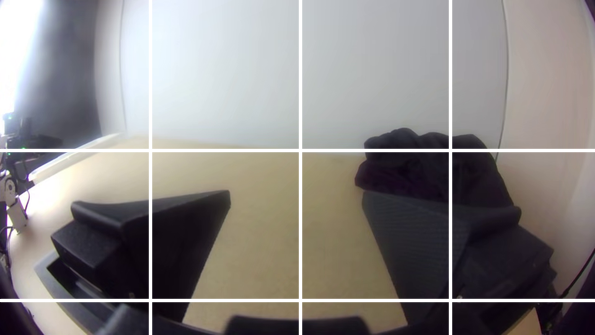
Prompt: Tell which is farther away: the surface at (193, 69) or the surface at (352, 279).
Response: The surface at (193, 69)

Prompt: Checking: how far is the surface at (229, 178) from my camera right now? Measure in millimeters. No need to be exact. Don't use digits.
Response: Four hundred forty-one millimetres

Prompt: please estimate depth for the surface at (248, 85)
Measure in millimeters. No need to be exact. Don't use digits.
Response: Seven hundred five millimetres

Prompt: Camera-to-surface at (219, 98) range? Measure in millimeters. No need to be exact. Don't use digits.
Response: Seven hundred fifty-three millimetres

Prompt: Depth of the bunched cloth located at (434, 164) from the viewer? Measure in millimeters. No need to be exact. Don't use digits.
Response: Two hundred eighty-one millimetres

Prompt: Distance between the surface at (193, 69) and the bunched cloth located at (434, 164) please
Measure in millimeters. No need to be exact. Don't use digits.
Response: Eight hundred fifty-four millimetres

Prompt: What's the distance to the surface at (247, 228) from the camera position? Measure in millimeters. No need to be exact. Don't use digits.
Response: Two hundred ninety-three millimetres

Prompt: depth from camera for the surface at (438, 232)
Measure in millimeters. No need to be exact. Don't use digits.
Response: Fifty millimetres

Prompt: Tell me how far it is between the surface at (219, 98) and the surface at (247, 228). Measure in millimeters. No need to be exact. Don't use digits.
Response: Five hundred eighty-seven millimetres

